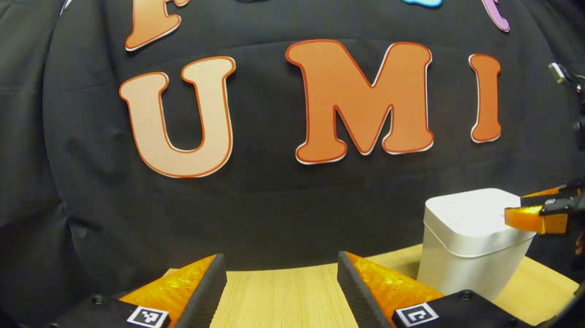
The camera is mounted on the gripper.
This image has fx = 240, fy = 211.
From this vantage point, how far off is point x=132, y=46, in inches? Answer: About 17.4 in.
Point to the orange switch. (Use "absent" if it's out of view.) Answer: absent
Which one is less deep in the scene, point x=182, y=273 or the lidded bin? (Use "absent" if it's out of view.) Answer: Point x=182, y=273.
